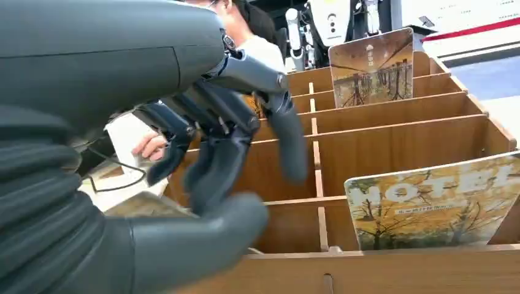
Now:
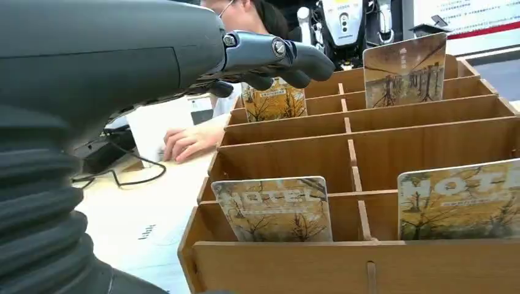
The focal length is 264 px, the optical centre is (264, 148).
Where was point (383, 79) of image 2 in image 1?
[351, 77]
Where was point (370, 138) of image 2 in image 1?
[337, 140]
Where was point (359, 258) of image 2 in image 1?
[315, 271]
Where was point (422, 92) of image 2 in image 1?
[391, 91]
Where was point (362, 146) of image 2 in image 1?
[329, 148]
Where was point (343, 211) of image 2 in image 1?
[304, 218]
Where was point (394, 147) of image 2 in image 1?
[361, 148]
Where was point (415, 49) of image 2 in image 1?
[382, 45]
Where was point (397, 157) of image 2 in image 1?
[365, 158]
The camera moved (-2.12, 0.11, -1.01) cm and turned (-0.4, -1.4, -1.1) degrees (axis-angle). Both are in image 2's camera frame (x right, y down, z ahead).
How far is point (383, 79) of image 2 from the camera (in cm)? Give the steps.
In image 1: (351, 77)
Lens distortion: small
Without the rotation = (351, 77) rotated by (0.4, 1.4, 1.1) degrees = (360, 76)
Shift in x = 360 - 383 = -23 px
Pixels from centre = 360 - 264 = 96 px
Depth = (focal length × move right - pixels from centre × move ahead) / shift = (264 × (-2.12) - 96 × (-1.01)) / (-23) = (-559.68 - (-96.96)) / (-23) = -462.72 / (-23) = 20.1 cm
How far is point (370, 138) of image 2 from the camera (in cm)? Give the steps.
In image 1: (337, 140)
Lens distortion: small
Without the rotation = (337, 140) rotated by (0.4, 1.4, 1.1) degrees = (344, 140)
Shift in x = 344 - 370 = -26 px
Pixels from centre = 344 - 264 = 80 px
Depth = (focal length × move right - pixels from centre × move ahead) / shift = (264 × (-2.12) - 80 × (-1.01)) / (-26) = (-559.68 - (-80.8)) / (-26) = -478.88 / (-26) = 18.4 cm
